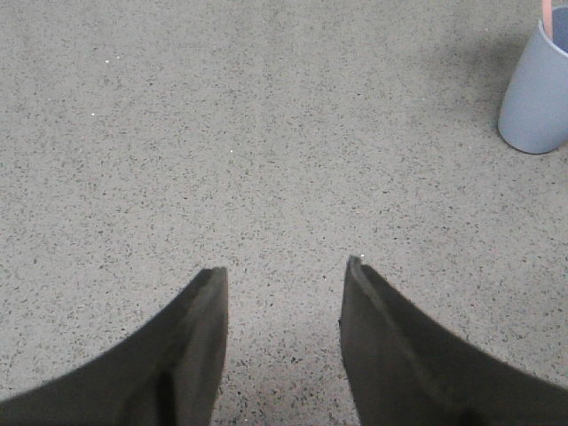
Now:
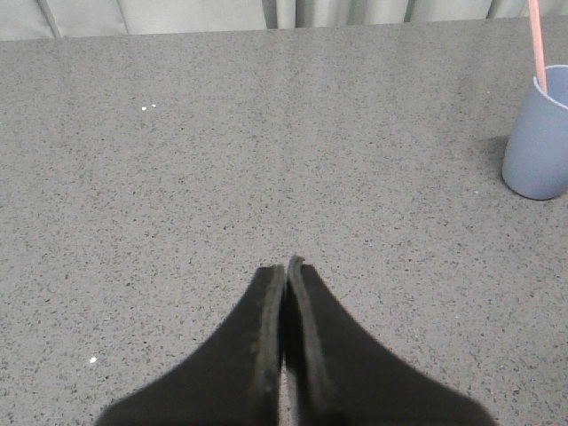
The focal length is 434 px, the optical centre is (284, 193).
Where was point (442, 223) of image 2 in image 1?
[433, 184]
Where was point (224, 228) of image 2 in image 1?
[202, 199]
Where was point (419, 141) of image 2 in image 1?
[410, 90]
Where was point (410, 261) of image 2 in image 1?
[399, 228]
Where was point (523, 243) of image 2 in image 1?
[517, 203]
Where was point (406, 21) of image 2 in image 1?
out of view
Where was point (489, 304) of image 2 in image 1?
[480, 272]
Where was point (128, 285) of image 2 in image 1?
[101, 267]
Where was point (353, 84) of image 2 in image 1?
[339, 24]
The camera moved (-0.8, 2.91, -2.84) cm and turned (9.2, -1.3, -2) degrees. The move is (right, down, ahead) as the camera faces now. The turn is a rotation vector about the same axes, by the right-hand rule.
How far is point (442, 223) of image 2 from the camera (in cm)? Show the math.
Match in image 1: (433, 184)
Lens distortion: small
With the camera's turn undone = (433, 184) rotated by (-9.2, 1.3, 2) degrees = (445, 260)
Disparity in y = 260 - 223 = 37 px
Pixels from centre = 260 - 193 = 67 px
Depth = (focal length × move down - pixels from centre × move ahead) / disparity = (434 × 2.91 - 67 × (-2.84)) / 37 = (1262.94 - (-190.28)) / 37 = 1453.22 / 37 = 39.3 cm
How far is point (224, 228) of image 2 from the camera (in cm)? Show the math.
Match in image 1: (202, 199)
Lens distortion: small
With the camera's turn undone = (202, 199) rotated by (-9.2, 1.3, 2) degrees = (210, 267)
Disparity in y = 267 - 228 = 39 px
Pixels from centre = 267 - 193 = 74 px
Depth = (focal length × move down - pixels from centre × move ahead) / disparity = (434 × 2.91 - 74 × (-2.84)) / 39 = (1262.94 - (-210.16)) / 39 = 1473.1 / 39 = 37.8 cm
